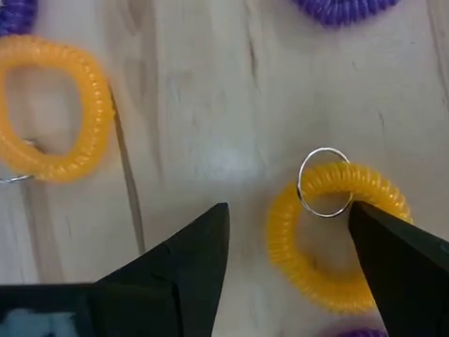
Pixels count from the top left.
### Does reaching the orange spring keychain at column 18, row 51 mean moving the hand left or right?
left

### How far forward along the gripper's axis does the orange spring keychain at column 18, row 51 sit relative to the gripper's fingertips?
0.012 meters

